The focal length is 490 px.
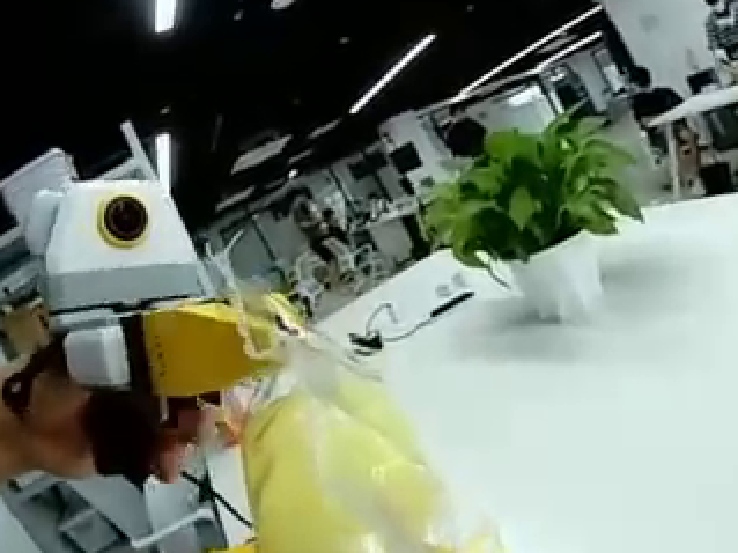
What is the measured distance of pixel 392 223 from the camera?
18.979ft

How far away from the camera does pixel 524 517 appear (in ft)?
1.308

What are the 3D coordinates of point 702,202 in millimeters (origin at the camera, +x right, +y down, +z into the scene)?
(767, -189, 925)

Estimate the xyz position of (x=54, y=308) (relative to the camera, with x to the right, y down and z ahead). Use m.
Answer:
(-0.144, 0.012, 0.190)

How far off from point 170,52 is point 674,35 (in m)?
4.671

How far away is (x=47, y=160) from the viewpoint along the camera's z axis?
2.078 m

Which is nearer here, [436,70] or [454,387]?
[454,387]

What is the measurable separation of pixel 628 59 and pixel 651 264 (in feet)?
16.434

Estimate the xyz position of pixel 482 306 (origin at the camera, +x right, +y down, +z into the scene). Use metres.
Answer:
(0.254, 0.064, 1.071)

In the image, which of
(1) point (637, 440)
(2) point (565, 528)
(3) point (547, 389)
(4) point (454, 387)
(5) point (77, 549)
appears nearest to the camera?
(2) point (565, 528)

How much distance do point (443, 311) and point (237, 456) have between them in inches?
23.23

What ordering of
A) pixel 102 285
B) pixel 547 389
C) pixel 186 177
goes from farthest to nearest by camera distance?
pixel 186 177
pixel 547 389
pixel 102 285

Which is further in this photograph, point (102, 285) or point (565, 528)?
point (565, 528)

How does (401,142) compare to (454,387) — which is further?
(401,142)

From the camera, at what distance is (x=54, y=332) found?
0.610 ft

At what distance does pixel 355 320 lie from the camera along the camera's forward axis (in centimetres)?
153.1

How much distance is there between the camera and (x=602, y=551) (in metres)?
0.310

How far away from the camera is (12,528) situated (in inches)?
71.19

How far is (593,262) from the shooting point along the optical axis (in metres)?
0.756

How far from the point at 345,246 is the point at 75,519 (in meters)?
4.230

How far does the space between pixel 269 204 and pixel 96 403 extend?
18.256 feet

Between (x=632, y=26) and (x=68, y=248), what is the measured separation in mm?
5641

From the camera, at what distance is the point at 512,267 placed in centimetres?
78.6
